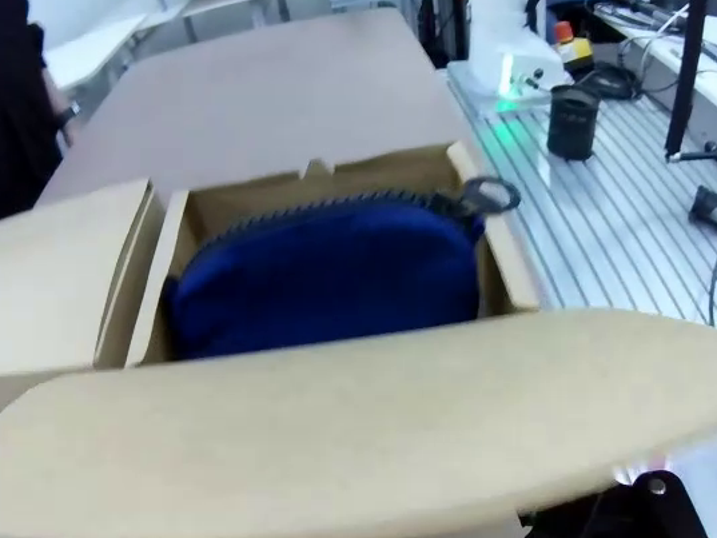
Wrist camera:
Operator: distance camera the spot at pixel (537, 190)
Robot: 0.673 meters.
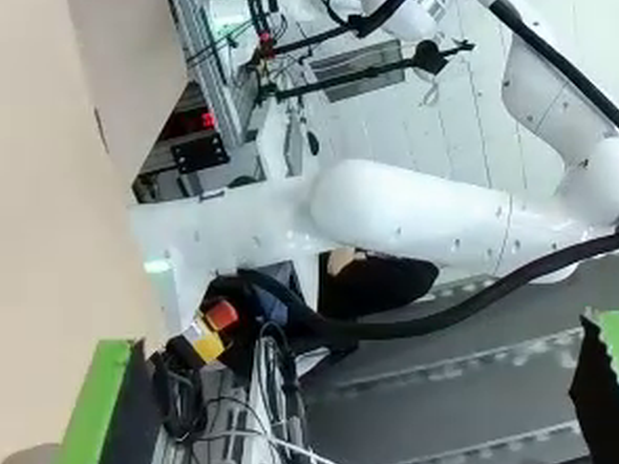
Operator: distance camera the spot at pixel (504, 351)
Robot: 3.775 meters.
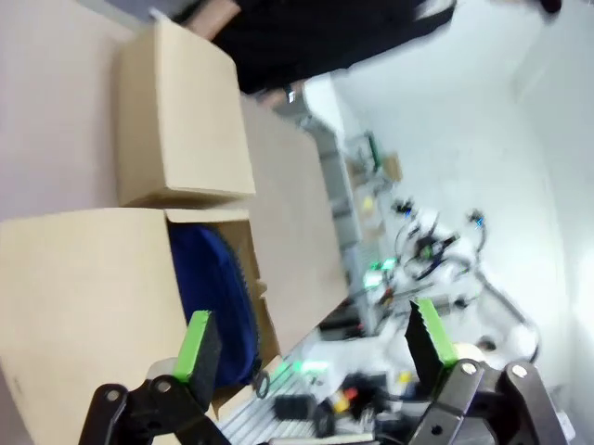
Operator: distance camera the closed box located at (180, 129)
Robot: 0.372 meters.
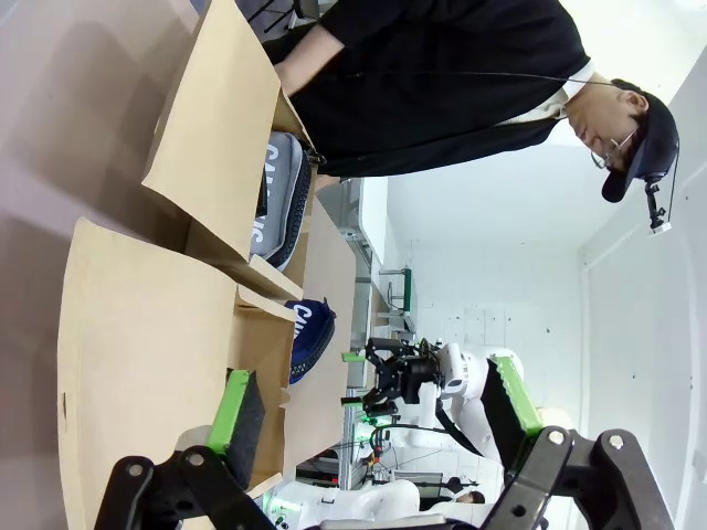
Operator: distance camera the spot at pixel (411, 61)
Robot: 0.647 meters.
